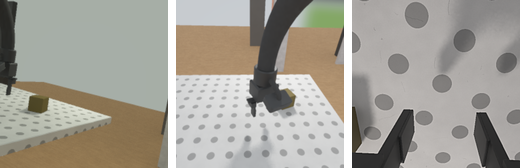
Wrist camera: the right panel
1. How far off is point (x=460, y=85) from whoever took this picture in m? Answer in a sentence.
I'd estimate 0.148 meters.
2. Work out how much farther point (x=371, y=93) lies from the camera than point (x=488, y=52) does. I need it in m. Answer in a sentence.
I'd say 0.023 meters.
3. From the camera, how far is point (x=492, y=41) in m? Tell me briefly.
Approximately 0.129 meters.
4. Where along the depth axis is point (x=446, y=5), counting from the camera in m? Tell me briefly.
Around 0.120 meters.
